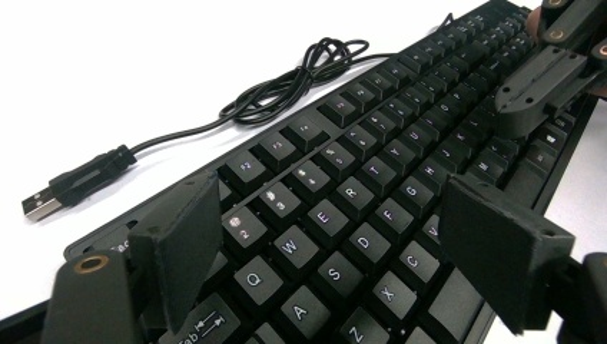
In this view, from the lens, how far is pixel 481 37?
0.846 ft

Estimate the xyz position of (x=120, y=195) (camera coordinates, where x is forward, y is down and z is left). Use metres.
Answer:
(0.143, 0.011, 0.085)

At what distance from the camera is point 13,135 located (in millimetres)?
153

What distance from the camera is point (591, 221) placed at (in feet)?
0.584

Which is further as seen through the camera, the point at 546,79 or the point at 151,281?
the point at 546,79

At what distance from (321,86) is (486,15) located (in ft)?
0.644

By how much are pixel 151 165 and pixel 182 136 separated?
0.83 inches

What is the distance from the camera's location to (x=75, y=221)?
0.435ft

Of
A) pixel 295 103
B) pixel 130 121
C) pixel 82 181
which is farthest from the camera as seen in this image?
pixel 295 103

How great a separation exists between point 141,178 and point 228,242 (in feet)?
0.210

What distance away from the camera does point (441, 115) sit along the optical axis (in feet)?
0.609

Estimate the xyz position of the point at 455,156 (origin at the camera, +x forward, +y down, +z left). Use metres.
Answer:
(0.166, -0.008, -0.082)

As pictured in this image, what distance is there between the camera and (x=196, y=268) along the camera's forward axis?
0.260 ft

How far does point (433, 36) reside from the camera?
25.1 cm

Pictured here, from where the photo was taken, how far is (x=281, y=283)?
0.111m

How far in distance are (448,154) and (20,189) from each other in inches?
8.13

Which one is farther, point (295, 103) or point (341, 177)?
point (295, 103)

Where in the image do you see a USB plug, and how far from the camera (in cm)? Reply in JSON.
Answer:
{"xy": [43, 204], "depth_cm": 12.8}
